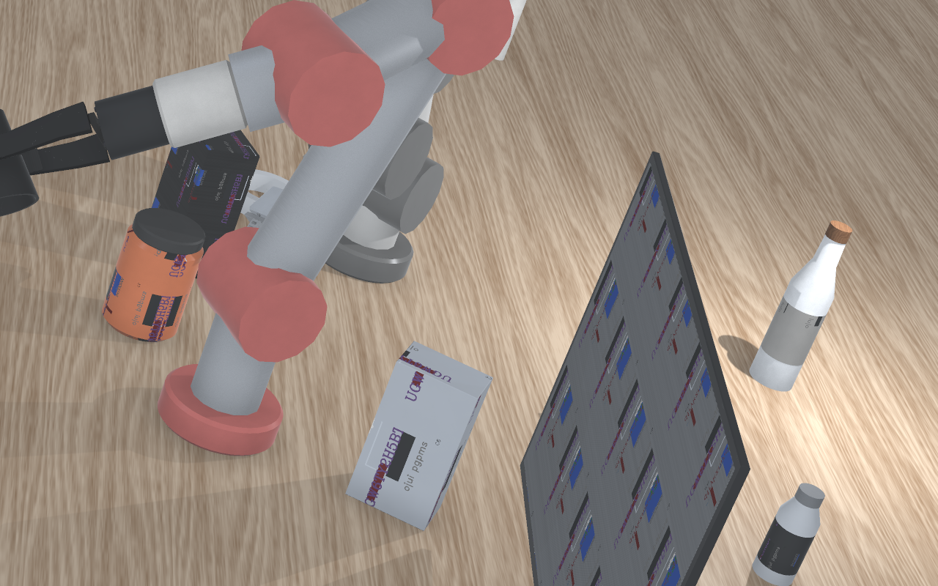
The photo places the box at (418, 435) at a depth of 239 cm.
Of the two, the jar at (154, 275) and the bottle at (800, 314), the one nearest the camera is the jar.
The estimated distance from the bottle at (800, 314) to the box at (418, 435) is 78 cm.
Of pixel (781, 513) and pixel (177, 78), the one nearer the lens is pixel (177, 78).
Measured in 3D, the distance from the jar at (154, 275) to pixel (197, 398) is 17 cm.
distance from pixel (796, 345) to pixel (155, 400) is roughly 93 cm
